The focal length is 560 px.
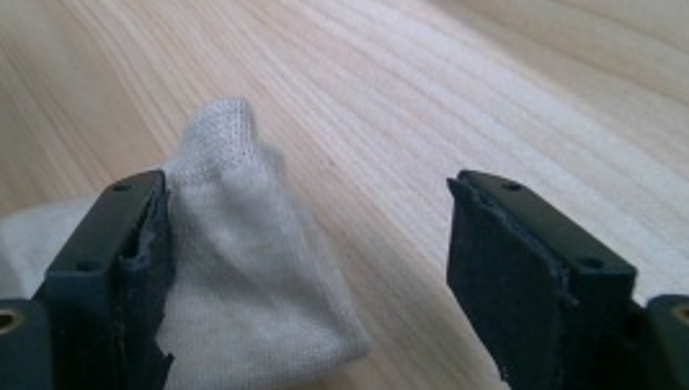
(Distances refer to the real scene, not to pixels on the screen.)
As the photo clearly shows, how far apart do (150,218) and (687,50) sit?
0.133 meters

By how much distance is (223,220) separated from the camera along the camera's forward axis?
85 mm

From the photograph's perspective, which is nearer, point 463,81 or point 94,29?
point 463,81

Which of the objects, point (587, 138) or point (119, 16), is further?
point (119, 16)

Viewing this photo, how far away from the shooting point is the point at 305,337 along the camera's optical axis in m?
0.087

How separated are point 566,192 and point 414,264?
0.037 metres

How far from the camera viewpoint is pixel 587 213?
0.422ft

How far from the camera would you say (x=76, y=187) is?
0.142 metres

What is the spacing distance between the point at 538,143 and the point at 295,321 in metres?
0.079

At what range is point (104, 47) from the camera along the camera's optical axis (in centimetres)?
16.4

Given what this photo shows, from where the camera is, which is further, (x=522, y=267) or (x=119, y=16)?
(x=119, y=16)

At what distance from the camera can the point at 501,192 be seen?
3.54 inches

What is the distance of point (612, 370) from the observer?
0.241 feet

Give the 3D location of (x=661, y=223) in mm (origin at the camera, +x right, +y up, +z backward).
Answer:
(65, -6, -126)

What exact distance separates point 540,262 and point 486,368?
0.158 ft

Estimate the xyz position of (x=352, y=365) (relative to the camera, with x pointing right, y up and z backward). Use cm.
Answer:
(0.1, -3.5, -11.8)

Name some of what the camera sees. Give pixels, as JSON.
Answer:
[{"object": "cloth", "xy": [259, 251]}]

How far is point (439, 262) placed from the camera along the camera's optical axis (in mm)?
126
